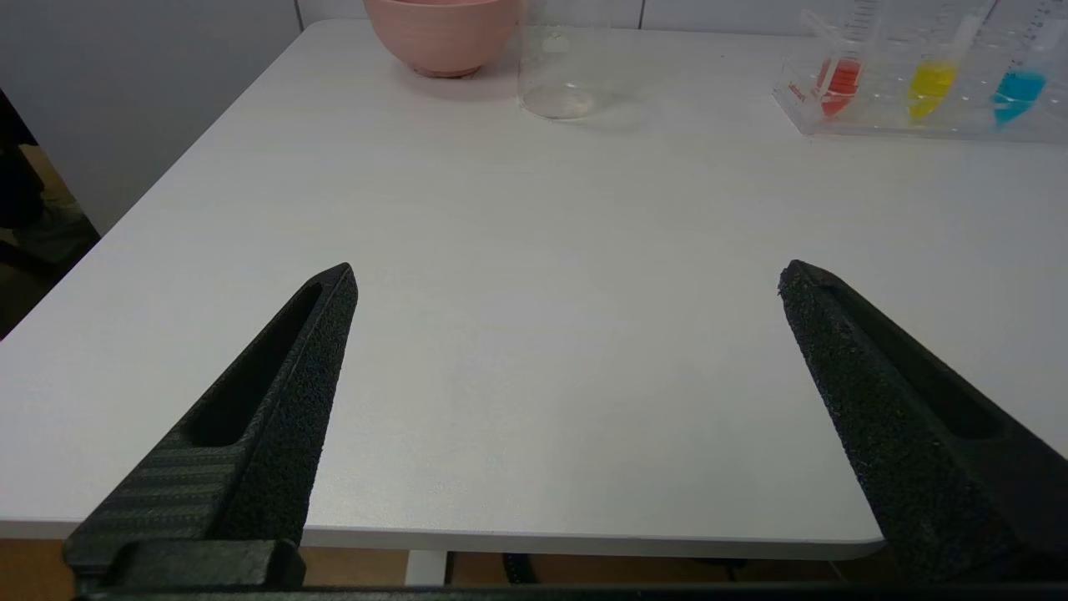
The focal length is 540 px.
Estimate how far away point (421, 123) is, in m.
0.441
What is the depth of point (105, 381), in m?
0.257
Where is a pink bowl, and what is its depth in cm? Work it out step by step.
Location: (446, 36)
Edge pixels: (380, 38), (507, 38)
Size in pixels = 507 - 380 = 127 px
Physical size ≈ 11.4 cm
Depth = focal length × physical size / size in pixels = 540 × 11.4 / 127 = 48.5 cm
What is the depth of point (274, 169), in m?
0.388
